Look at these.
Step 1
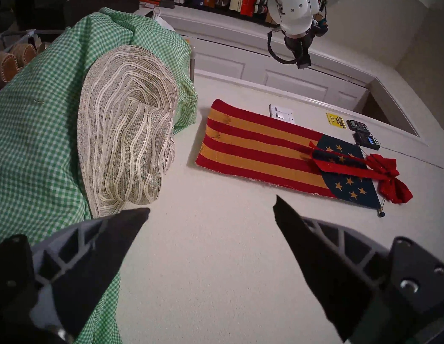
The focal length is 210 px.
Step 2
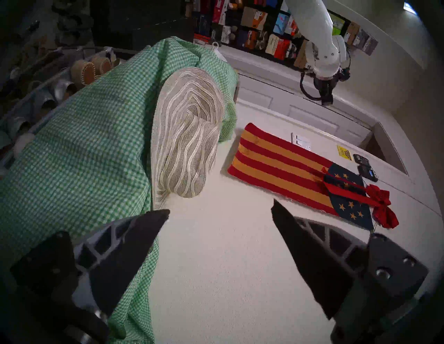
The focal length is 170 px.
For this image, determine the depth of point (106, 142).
Relative to the camera, point (106, 142) sits at a depth of 8.1 inches.
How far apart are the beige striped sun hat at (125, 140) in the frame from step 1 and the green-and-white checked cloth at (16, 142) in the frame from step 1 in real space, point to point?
Taking depth into account, the beige striped sun hat at (125, 140) in the frame from step 1 and the green-and-white checked cloth at (16, 142) in the frame from step 1 are 6.0 inches apart.
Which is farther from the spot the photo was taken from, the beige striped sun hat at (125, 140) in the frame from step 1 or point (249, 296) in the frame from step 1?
Between the beige striped sun hat at (125, 140) in the frame from step 1 and point (249, 296) in the frame from step 1, the one lying at greater depth is point (249, 296) in the frame from step 1.
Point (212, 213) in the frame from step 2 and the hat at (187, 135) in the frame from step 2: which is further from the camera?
Comparing point (212, 213) in the frame from step 2 with the hat at (187, 135) in the frame from step 2, the object at greater depth is point (212, 213) in the frame from step 2.
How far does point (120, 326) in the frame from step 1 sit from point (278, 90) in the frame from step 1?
The distance of point (278, 90) in the frame from step 1 from point (120, 326) in the frame from step 1 is about 44.1 inches.
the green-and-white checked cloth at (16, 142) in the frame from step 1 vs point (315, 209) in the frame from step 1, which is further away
As for the green-and-white checked cloth at (16, 142) in the frame from step 1 and point (315, 209) in the frame from step 1, the farther away is point (315, 209) in the frame from step 1.
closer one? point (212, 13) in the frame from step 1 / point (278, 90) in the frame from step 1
When point (212, 13) in the frame from step 1 and point (278, 90) in the frame from step 1 are compared by distance to the camera, the closer is point (278, 90) in the frame from step 1.
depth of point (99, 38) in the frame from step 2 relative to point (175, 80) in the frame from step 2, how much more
Measured from the camera, point (99, 38) in the frame from step 2 sits behind point (175, 80) in the frame from step 2 by 23.6 inches.
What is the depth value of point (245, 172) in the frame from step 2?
By my estimate, point (245, 172) in the frame from step 2 is 27.0 inches from the camera.
